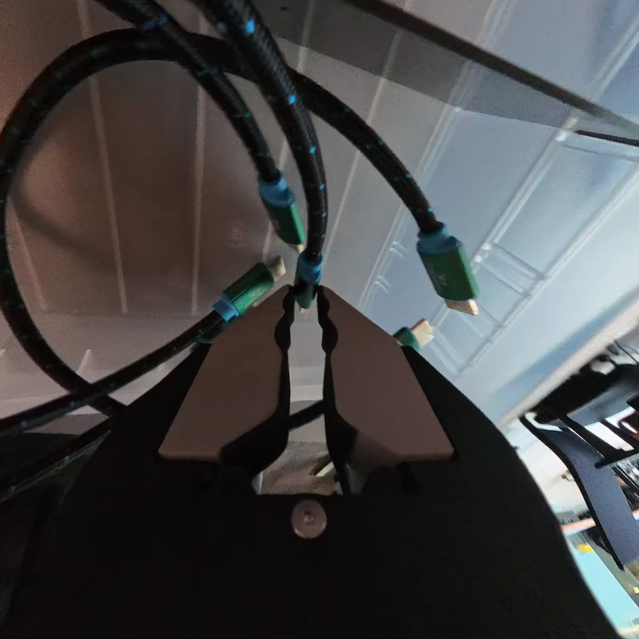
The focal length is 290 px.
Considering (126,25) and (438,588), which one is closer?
(438,588)

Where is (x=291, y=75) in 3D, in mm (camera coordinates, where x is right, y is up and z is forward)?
(-8, 68, 80)

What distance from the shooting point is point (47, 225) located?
0.119 m

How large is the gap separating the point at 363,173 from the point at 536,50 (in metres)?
0.085

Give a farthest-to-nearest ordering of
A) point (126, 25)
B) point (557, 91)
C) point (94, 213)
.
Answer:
point (94, 213) > point (126, 25) > point (557, 91)

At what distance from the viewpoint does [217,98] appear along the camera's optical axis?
77mm

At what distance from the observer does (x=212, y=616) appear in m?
0.040

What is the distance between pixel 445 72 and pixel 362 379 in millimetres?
82

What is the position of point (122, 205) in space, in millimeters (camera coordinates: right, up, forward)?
(-85, 49, 122)

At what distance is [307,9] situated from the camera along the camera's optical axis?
55 mm

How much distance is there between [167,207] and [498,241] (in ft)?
0.461

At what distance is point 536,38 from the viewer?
0.412 feet

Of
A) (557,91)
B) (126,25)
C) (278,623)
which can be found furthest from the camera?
(126,25)

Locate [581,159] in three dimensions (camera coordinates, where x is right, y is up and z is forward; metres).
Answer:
(0.083, 0.051, 0.097)

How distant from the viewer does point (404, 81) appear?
114mm

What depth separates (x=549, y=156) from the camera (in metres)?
0.104

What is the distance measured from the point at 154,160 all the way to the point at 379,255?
12.2cm

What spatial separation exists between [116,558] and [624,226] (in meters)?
0.321

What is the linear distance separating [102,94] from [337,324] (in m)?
0.116

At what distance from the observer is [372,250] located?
174 mm

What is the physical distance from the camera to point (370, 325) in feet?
0.350

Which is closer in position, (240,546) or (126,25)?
(240,546)
